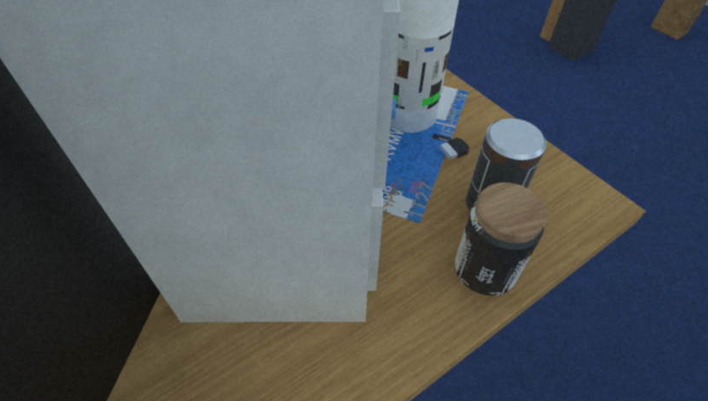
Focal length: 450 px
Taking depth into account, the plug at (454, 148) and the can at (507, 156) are 6 in apart.
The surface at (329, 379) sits 18 in from the camera.
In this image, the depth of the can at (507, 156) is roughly 19 in.
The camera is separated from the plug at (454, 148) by 25 in.
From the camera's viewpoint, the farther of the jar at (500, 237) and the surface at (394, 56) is the jar at (500, 237).
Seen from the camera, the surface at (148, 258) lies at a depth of 15 in.
